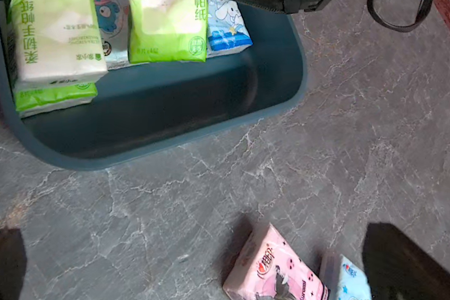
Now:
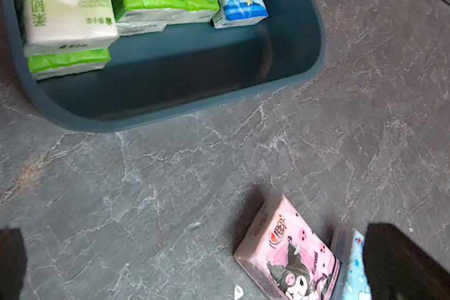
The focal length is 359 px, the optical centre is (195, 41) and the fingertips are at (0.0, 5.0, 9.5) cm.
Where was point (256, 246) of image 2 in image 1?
[245, 277]
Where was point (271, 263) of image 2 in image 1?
[259, 294]
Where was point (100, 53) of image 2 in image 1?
[87, 88]
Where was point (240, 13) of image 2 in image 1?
[225, 43]
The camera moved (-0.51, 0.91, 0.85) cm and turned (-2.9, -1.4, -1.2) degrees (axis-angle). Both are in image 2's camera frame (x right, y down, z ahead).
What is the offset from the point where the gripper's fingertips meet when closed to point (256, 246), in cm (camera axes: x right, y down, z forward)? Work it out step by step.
Same point in image 1: (245, 277)
Lens distortion: small
Without the rotation = (245, 277) rotated by (2.9, 1.4, 1.2) degrees = (248, 254)
Parallax in x = 248 − 256 = -8 px, too small to triangulate
Depth by eye ≈ 25.4 cm
Right of the camera ≈ 4.4 cm
Down from the camera ≈ 13.6 cm
From the fingertips = (right, down, depth) − fingertips = (4.4, 13.6, 25.4) − (0.0, 5.0, 9.5) = (4.4, 8.6, 15.9) cm
Would closing now pinch that exact spot? no
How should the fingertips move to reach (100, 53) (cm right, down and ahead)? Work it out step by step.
Same point in image 1: (87, 88)
Lens distortion: small, but non-square pixels can throw off triangulation
Depth by eye ≈ 24.6 cm
Right of the camera = (x − centre x) × depth / focal length = (100 − 195) × 24.6 / 359 = -6.5 cm
Down from the camera = (y − centre y) × depth / focal length = (53 − 41) × 24.6 / 359 = 0.8 cm
From the fingertips = (right, down, depth) − fingertips = (-6.5, 0.8, 24.6) − (0.0, 5.0, 9.5) = (-6.5, -4.2, 15.1) cm
Would closing now pinch that exact spot? no
